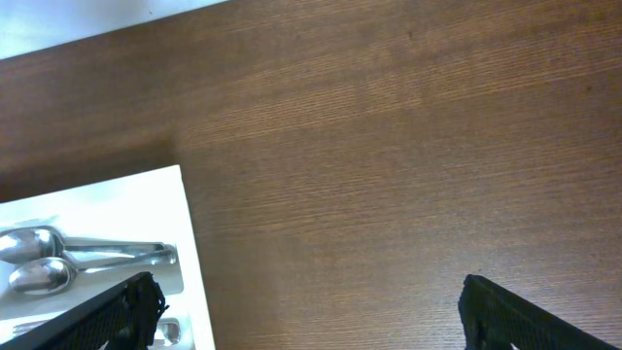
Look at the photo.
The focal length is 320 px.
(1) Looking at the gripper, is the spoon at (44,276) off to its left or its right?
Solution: Left.
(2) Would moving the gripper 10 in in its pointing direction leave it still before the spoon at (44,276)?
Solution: Nope.
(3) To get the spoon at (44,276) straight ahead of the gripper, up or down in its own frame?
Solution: Down.
